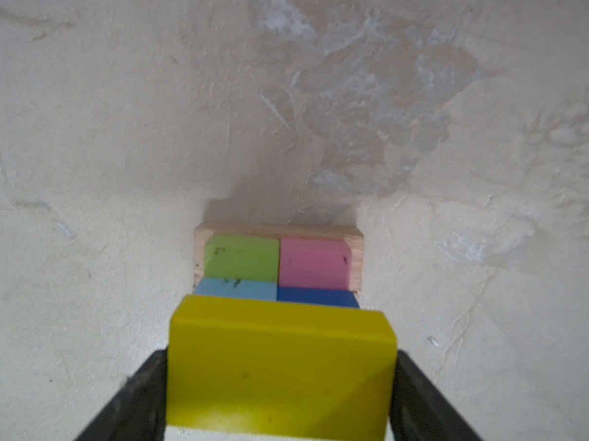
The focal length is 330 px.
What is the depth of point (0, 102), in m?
0.152
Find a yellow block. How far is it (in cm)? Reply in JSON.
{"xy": [272, 367], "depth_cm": 8.7}
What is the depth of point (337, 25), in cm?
14.8
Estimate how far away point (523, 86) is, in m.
0.150
